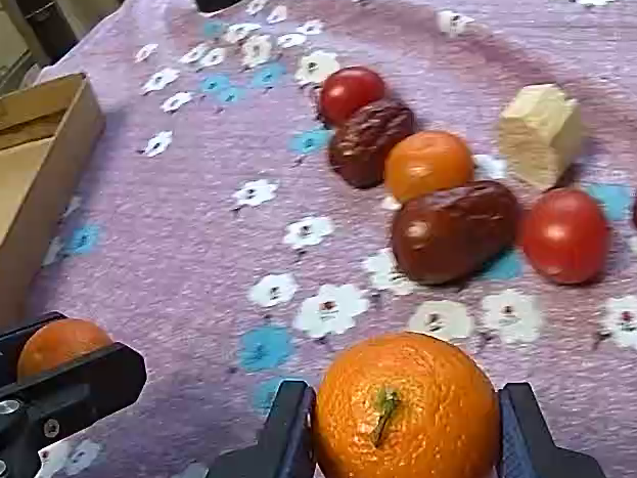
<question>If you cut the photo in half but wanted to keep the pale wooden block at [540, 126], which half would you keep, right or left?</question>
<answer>right</answer>
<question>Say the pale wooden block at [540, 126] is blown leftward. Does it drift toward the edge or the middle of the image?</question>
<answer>the middle</answer>
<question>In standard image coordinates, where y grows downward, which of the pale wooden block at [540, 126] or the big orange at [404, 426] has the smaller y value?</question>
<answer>the pale wooden block</answer>
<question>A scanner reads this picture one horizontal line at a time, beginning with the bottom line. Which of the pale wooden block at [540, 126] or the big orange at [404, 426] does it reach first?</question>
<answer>the big orange</answer>
